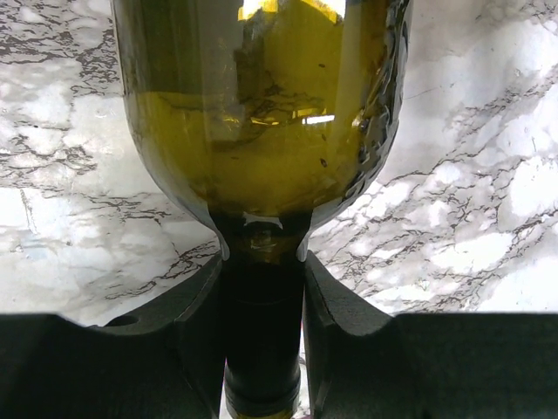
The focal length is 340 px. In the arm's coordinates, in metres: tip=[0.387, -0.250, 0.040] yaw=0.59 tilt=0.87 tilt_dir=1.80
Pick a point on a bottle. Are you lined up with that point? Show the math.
Bottle: at (264, 102)
Spot straight below the gripper: (266, 257)
Gap right in the image: about -0.023 m
Gap up in the image: about 0.050 m
Image right, in the arm's axes = (cos(yaw), sin(yaw)) = (cos(0.59), sin(0.59)) = (0.831, 0.556)
Image up, in the arm's axes = (-sin(yaw), cos(yaw)) = (-0.556, 0.831)
Move = gap right * image right + gap up * image up = -0.023 * (0.831, 0.556) + 0.050 * (-0.556, 0.831) = (-0.047, 0.029) m
Goal = tip + move = (0.387, -0.250) + (-0.047, 0.029) = (0.340, -0.221) m
Length of the move = sqrt((-0.047)^2 + 0.029^2) = 0.055 m
Lined up (within 0.02 m)? 0.055 >= 0.02, so no
